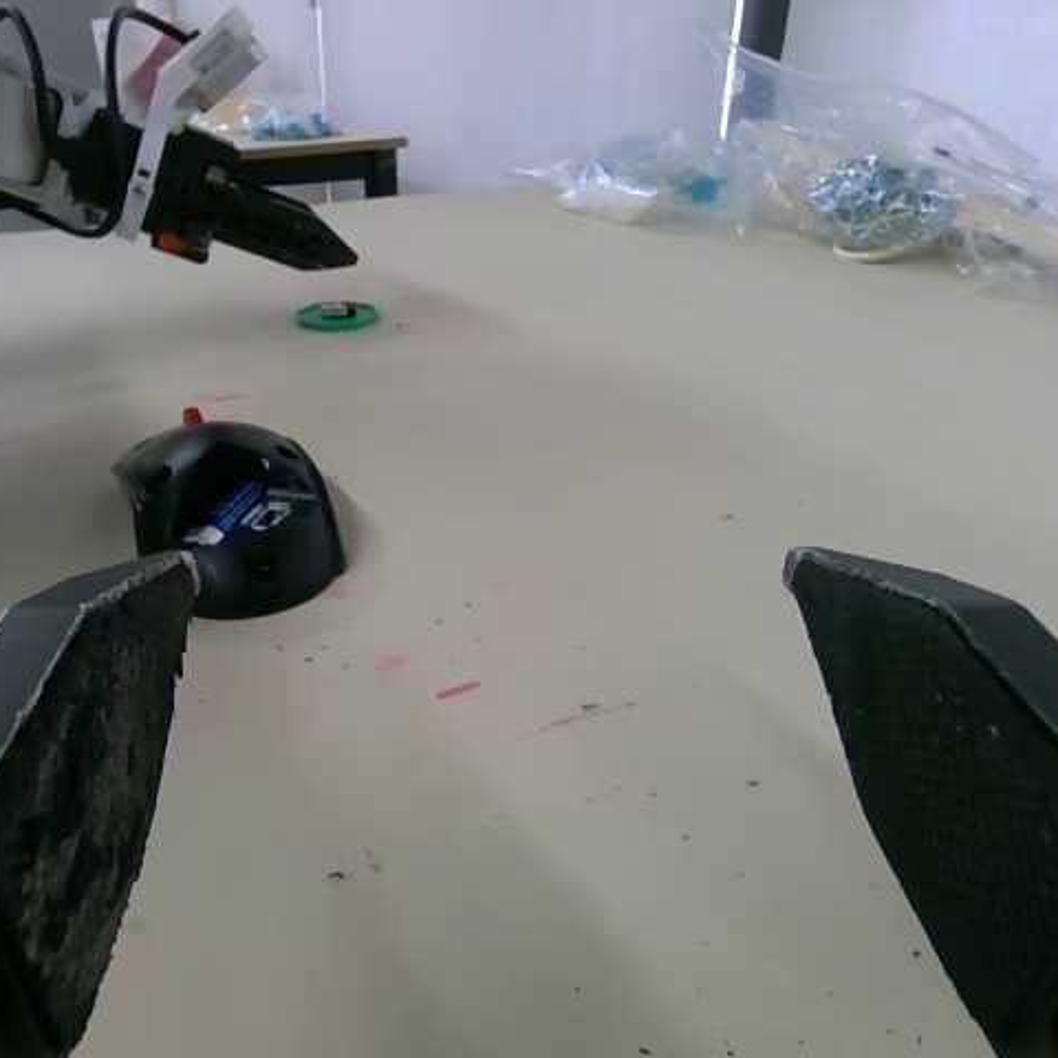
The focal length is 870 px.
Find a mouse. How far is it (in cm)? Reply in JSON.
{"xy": [230, 494], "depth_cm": 25.8}
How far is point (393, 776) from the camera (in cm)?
18.9
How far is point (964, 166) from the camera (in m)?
0.60
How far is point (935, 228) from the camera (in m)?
0.58
